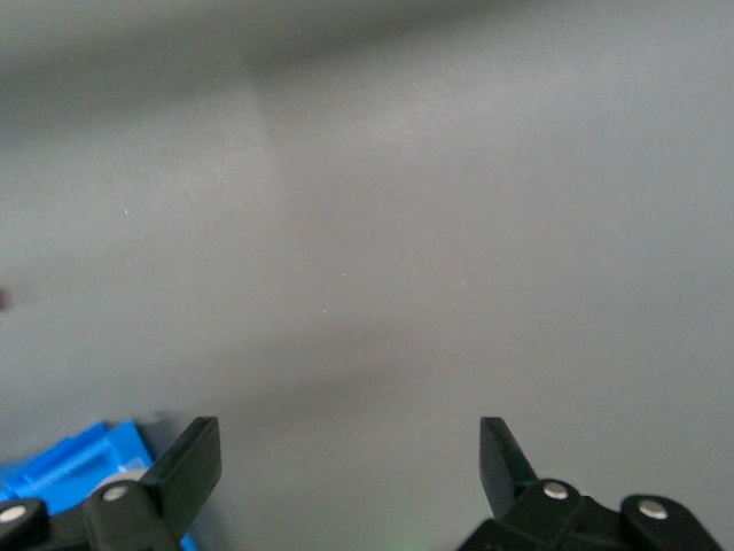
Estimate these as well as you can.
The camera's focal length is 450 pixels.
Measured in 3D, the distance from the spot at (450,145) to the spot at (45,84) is fifty-one centimetres.
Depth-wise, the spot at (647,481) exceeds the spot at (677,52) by thirteen centimetres.
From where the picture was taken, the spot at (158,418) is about sixty-five centimetres away.
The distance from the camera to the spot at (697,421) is sixty-three centimetres.
